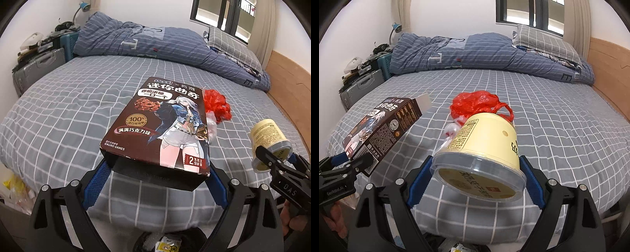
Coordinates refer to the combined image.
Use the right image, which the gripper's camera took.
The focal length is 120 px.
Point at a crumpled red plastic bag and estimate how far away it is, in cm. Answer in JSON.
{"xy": [478, 104], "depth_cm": 30.2}
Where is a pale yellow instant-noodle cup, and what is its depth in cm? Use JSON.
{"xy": [484, 151], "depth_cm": 7.8}
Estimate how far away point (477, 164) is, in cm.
6.8
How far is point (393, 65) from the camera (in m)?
0.755
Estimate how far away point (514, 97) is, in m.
0.484
